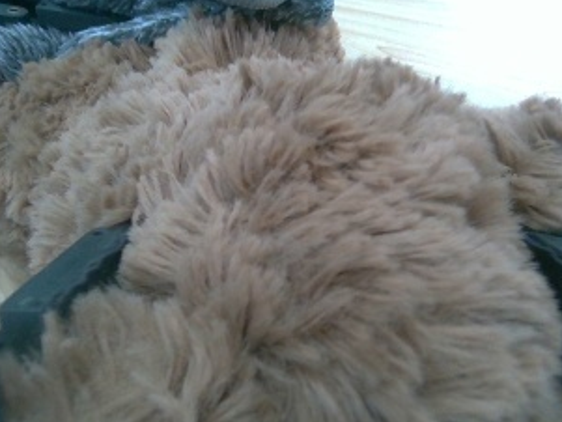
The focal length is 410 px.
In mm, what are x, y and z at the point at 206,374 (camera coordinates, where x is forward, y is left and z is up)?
(65, 12, -26)

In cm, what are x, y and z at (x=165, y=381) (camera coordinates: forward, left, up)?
(6.3, 1.8, -2.7)

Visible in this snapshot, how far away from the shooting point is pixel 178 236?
7.5 cm

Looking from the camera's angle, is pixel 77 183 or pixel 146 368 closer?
pixel 146 368

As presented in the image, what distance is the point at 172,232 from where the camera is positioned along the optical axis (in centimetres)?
7.5

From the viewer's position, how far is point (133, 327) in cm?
6.8

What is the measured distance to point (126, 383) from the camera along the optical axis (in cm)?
6.2

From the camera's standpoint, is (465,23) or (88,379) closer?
(88,379)

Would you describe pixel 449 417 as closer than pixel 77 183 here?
Yes

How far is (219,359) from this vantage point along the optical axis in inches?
2.61

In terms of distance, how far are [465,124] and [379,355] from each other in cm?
5.2

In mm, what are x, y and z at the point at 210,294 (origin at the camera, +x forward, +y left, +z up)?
(71, 12, -14)

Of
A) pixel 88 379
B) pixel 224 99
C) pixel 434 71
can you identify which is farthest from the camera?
pixel 434 71

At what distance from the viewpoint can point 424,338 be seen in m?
0.068

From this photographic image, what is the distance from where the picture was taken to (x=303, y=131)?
3.17 inches

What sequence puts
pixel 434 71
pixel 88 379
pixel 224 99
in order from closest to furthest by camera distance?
pixel 88 379, pixel 224 99, pixel 434 71

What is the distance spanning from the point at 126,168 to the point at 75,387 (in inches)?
1.75

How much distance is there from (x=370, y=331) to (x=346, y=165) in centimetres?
3.1

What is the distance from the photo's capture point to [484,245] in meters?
0.076

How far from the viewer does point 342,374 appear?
0.219ft
